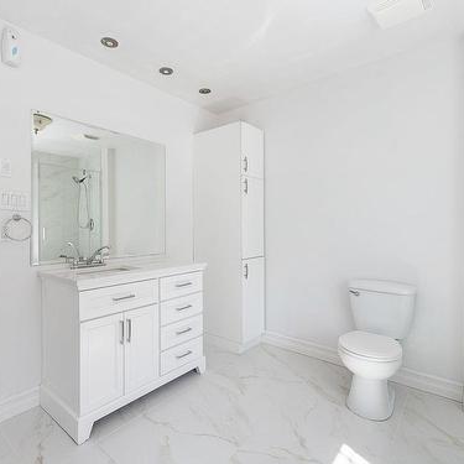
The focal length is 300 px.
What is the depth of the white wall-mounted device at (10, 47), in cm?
174.1
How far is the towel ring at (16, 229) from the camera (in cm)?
179.1
